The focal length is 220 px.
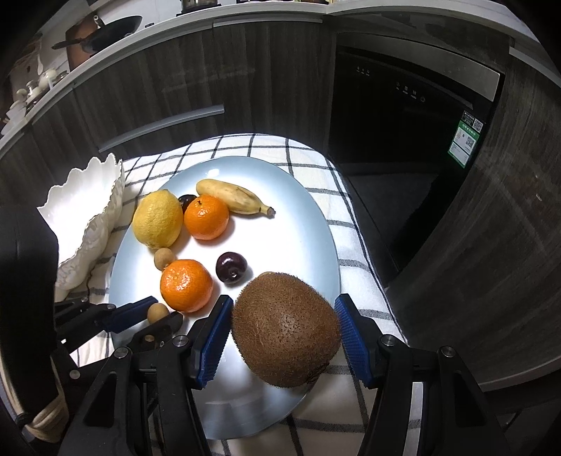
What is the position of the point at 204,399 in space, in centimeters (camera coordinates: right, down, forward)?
(-6.1, 12.2, 12.6)

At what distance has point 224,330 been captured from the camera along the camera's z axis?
0.10 meters

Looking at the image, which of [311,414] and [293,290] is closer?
[293,290]

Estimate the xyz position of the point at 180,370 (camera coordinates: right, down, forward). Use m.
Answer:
(-0.034, 0.042, 0.055)

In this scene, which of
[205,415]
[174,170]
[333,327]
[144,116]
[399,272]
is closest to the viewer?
[333,327]

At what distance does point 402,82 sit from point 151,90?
0.78m

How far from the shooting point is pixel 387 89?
365mm

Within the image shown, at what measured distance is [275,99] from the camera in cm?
67.7

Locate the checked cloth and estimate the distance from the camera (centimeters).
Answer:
(350, 225), 23.4 centimeters

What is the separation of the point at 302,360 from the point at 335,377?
3.29 inches

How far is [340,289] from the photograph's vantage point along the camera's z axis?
0.16m

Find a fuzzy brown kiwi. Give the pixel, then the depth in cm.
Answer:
(285, 330), 8.9 cm

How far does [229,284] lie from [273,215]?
0.297 feet

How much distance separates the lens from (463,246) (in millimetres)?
277

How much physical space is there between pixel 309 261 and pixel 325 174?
153 millimetres

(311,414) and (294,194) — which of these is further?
(294,194)

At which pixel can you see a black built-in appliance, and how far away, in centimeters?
(403, 105), 33.8 centimeters

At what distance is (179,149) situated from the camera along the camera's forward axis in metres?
0.36

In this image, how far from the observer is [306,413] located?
0.408 feet

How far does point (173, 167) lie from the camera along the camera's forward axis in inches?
12.65
